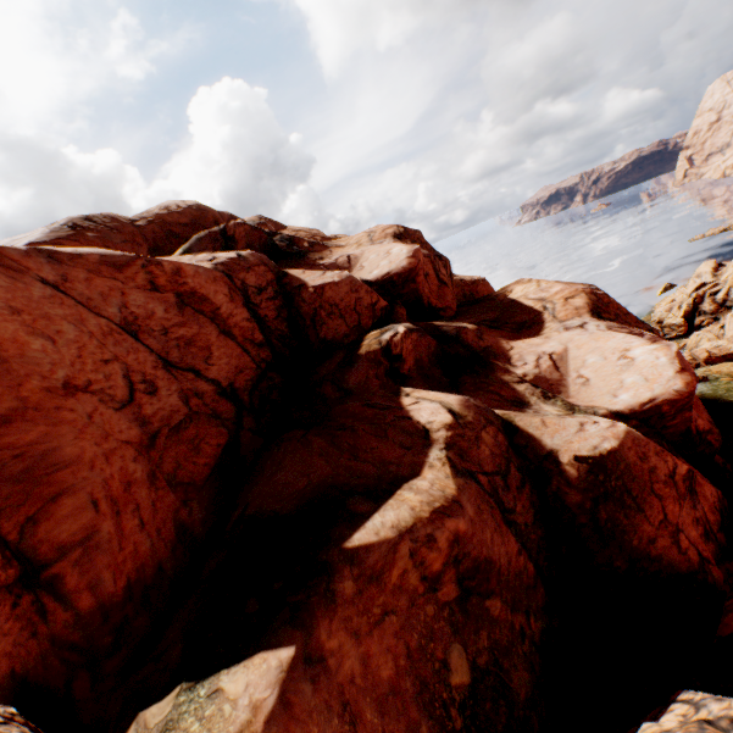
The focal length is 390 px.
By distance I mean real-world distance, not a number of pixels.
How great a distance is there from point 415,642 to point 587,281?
8728cm

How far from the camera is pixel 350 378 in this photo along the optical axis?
18560 mm

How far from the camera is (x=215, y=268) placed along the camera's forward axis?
66.5 feet

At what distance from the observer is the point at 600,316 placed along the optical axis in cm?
2302

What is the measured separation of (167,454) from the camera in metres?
13.2

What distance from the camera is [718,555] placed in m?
15.4

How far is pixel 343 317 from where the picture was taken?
22.1 meters

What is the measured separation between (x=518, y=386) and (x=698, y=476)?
7956 mm

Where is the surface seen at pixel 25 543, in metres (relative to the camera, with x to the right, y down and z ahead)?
(-7.63, 3.95, 8.52)

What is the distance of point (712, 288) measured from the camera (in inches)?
1682

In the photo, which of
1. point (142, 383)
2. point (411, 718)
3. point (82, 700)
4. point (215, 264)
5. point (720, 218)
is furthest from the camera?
point (720, 218)

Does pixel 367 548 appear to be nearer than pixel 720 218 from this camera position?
Yes

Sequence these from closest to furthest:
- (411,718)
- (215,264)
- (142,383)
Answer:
(411,718), (142,383), (215,264)

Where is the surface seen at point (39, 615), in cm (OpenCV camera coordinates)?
(-727, 553, 846)

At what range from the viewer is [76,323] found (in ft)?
42.0

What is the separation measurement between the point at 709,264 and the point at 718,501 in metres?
41.8

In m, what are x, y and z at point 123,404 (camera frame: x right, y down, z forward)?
(-8.11, 1.26, 12.86)

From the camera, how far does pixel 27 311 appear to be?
11600mm

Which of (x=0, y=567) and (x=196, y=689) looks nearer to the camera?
(x=196, y=689)

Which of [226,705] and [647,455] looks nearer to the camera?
[226,705]

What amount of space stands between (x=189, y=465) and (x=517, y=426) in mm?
12540

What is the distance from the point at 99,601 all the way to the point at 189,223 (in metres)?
28.7

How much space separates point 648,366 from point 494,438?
352 inches
